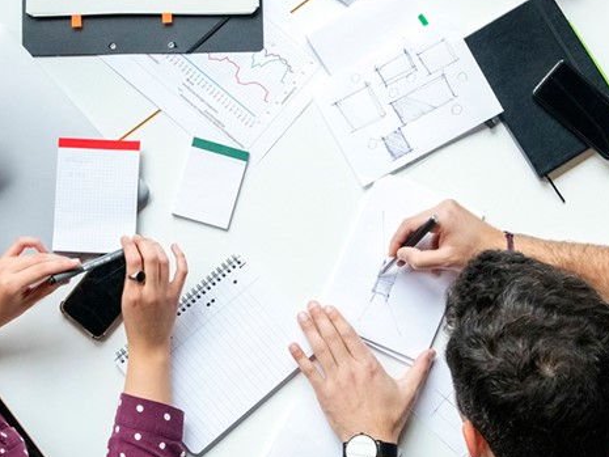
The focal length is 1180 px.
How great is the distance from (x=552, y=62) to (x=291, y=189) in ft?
1.29

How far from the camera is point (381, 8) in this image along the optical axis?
161 centimetres

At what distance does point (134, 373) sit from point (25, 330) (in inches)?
6.5

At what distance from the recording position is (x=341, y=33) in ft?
5.24

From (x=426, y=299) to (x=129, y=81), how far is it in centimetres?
49

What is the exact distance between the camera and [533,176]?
1590mm

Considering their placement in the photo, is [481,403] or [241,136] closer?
[481,403]

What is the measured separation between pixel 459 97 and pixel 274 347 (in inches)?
16.4

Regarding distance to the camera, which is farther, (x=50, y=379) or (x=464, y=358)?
(x=50, y=379)

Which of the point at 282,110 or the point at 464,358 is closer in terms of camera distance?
the point at 464,358

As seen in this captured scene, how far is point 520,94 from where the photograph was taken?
1596 millimetres

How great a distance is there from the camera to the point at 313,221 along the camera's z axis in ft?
5.10

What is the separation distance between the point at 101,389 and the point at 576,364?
636 mm

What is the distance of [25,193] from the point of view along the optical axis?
1541 mm

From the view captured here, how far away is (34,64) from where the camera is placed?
1563 mm

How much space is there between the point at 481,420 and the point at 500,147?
496 mm

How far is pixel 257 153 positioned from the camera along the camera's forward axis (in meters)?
1.57

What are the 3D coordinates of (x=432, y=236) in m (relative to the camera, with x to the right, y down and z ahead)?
(0.16, 0.01, 1.53)

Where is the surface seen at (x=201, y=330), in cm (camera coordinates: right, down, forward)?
(-13, 13, 153)

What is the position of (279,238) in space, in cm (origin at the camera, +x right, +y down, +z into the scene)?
(-3, 1, 155)

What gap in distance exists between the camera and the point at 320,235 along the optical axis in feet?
5.09
